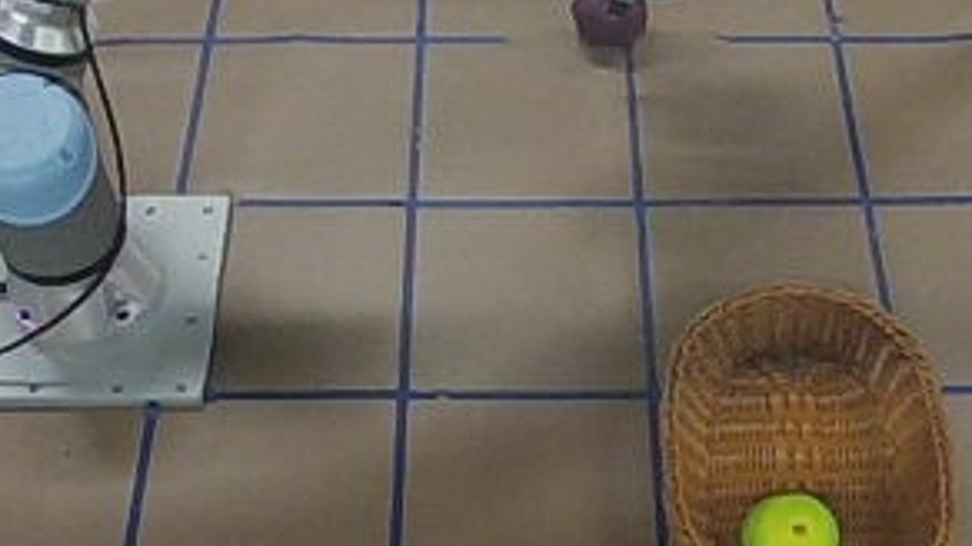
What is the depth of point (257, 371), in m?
1.196
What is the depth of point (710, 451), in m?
1.120
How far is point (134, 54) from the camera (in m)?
1.400
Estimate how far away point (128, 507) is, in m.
1.124
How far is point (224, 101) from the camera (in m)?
1.368
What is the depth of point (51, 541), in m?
1.107
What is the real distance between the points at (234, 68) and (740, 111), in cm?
57.5
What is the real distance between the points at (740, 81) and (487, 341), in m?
0.464
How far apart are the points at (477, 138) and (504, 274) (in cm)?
18.9
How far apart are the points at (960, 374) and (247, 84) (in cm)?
83.3
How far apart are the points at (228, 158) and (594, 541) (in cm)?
59.7
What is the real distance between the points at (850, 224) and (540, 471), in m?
0.435
